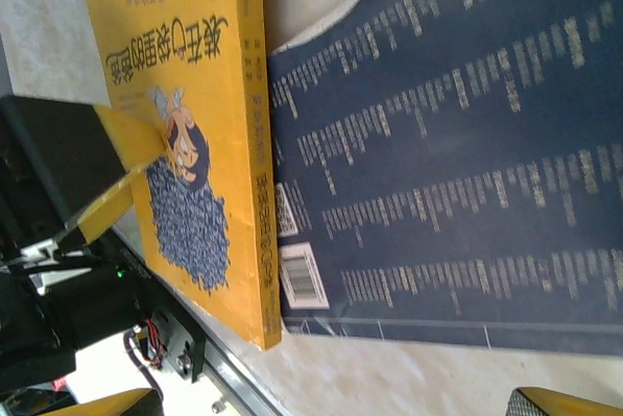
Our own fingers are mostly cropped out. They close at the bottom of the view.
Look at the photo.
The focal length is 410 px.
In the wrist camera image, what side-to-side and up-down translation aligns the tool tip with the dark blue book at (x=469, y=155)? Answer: Right: 4.3cm; up: 4.4cm
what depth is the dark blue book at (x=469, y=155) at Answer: 13.1cm
